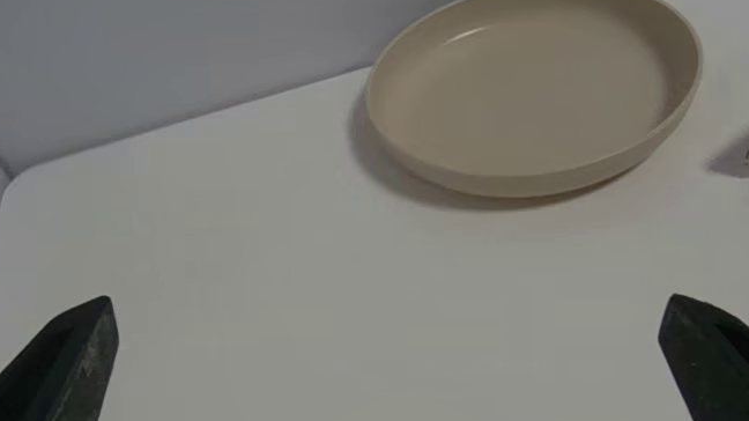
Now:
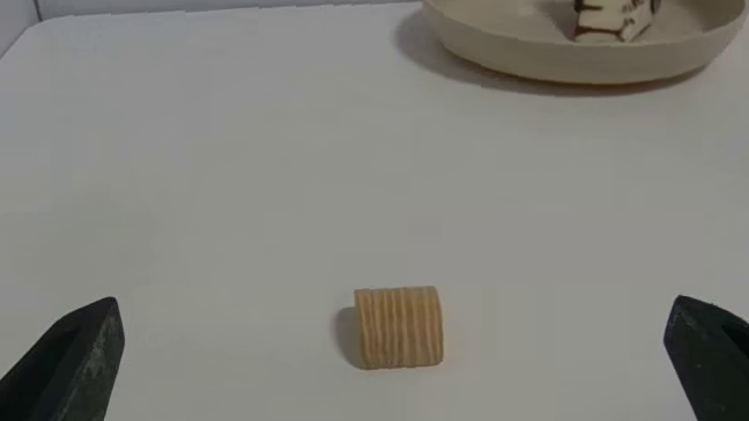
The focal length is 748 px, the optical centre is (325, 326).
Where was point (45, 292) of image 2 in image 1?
out of view
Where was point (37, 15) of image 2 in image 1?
[5, 173]
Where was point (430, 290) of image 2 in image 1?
out of view
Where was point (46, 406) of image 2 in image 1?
on the gripper
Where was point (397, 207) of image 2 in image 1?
[401, 407]
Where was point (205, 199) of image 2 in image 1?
out of view
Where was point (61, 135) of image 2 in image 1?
hidden
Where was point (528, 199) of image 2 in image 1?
[522, 372]
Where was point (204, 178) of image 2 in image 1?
[218, 398]
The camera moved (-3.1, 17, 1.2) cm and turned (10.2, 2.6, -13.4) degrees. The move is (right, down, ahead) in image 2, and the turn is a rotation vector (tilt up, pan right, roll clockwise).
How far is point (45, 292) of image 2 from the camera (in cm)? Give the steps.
In image 1: out of view, so can't triangulate
Depth by eye ≈ 32.1 cm
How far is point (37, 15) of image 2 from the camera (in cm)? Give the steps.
In image 1: (5, 173)
Lens distortion: small
With the camera's turn undone = (5, 173) rotated by (-10.2, -2.6, 13.4) degrees = (3, 233)
Parallax in y = 233 - 15 = 218 px
Pixels from centre = 233 - 326 = -93 px
Depth = (focal length · move down - pixels from centre · move ahead) / parallax = (748 · 17 - (-93) · 1.2) / 218 = (12716 - (-111.6)) / 218 = 12827.6 / 218 = 58.8 cm
